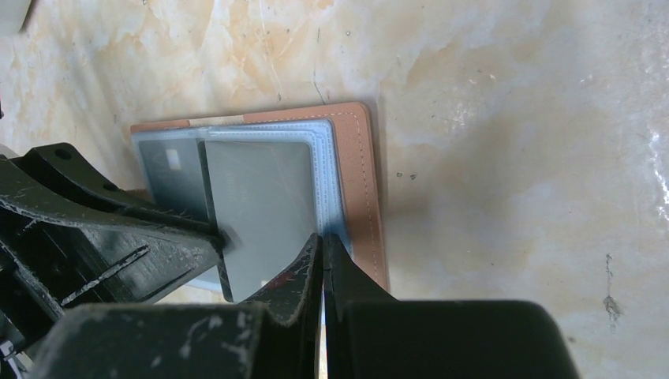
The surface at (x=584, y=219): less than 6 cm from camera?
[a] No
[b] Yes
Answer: a
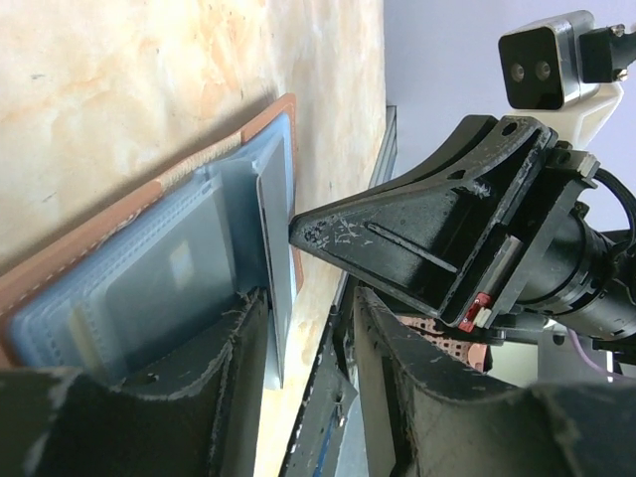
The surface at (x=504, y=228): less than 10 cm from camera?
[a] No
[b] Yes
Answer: a
